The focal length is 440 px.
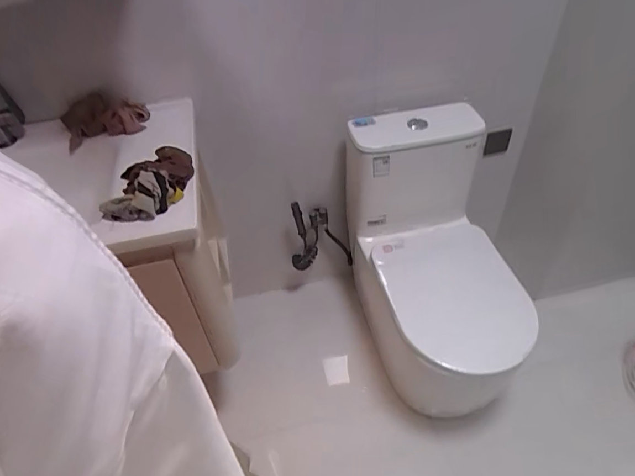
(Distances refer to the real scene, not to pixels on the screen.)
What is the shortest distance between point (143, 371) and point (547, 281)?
1838 millimetres

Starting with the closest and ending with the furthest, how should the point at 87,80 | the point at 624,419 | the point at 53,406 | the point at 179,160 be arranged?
the point at 53,406 < the point at 179,160 < the point at 87,80 < the point at 624,419

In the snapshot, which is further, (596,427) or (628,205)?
(628,205)

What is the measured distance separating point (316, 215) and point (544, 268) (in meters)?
0.953

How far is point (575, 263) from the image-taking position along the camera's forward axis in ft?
5.540

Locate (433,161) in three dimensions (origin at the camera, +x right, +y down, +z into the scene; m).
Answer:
(0.331, -0.219, 1.252)

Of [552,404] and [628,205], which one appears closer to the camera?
[552,404]

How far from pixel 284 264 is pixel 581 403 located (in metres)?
1.066

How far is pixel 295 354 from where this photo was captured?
1770 millimetres

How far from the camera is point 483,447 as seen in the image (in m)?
1.385

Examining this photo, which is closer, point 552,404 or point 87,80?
point 87,80

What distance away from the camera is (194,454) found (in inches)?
8.53

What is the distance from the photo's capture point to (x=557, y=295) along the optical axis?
5.623 feet

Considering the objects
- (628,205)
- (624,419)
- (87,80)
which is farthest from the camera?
(628,205)

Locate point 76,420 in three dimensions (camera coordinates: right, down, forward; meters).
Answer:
(-0.076, 0.057, 0.137)

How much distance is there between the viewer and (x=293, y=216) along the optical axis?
142.5 centimetres

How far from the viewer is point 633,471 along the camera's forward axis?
1253 mm

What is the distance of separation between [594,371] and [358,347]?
783 millimetres

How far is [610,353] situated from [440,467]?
64.2 centimetres

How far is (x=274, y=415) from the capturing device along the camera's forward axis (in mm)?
1457

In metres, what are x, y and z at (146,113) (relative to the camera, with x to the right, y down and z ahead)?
(-0.424, -0.308, 1.081)

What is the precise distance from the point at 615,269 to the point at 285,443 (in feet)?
4.493

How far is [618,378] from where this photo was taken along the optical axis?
1332mm
